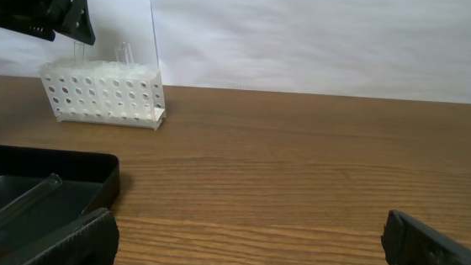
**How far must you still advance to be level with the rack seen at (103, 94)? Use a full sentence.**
Along where the gripper points, the separation between its tips and the rack seen at (103, 94) is 13.6 inches.

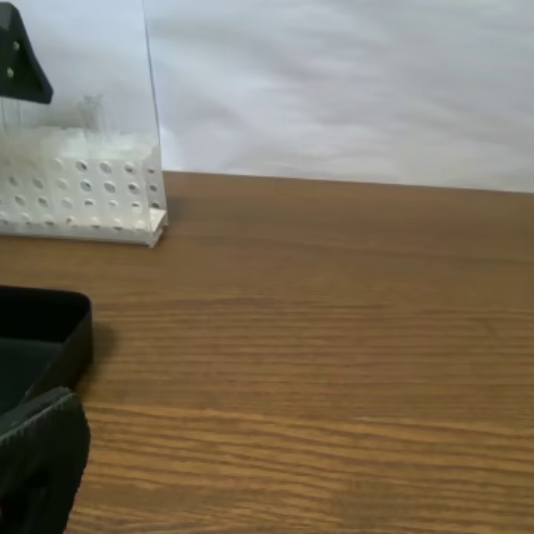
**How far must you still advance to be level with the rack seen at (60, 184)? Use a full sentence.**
Along where the gripper points, the separation between its tips and the rack seen at (60, 184) is 13.6 inches.

